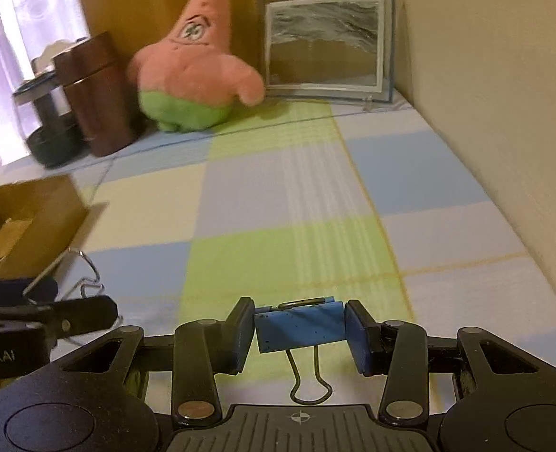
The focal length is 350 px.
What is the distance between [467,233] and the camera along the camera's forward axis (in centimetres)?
27.5

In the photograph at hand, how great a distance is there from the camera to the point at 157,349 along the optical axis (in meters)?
0.09

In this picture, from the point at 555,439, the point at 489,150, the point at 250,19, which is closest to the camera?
the point at 555,439

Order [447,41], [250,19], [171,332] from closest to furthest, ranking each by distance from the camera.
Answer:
1. [171,332]
2. [447,41]
3. [250,19]

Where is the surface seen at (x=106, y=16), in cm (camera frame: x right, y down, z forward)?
(-30.2, -35.6, 48.1)

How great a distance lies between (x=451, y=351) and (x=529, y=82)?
9.44 inches

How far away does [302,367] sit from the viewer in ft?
0.72

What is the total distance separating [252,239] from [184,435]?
271 mm

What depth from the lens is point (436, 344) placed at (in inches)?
3.41

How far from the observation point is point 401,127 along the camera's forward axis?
42.5 cm

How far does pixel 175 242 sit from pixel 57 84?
40.7 cm

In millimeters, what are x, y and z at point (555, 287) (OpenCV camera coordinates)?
(215, 49, 211)

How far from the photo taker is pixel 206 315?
0.27m

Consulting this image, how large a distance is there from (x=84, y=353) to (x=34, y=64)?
5.105 ft

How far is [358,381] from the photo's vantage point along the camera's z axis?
20.4cm

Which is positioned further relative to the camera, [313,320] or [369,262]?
[369,262]

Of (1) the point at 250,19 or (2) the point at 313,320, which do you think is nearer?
(2) the point at 313,320

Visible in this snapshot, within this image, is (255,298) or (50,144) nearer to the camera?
(255,298)

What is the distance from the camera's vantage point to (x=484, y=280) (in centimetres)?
23.7

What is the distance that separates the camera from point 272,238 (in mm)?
317

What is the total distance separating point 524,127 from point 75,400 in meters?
0.32

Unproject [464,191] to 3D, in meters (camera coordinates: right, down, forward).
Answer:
(0.183, -0.034, 0.315)

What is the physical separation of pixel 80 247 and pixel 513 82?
464mm
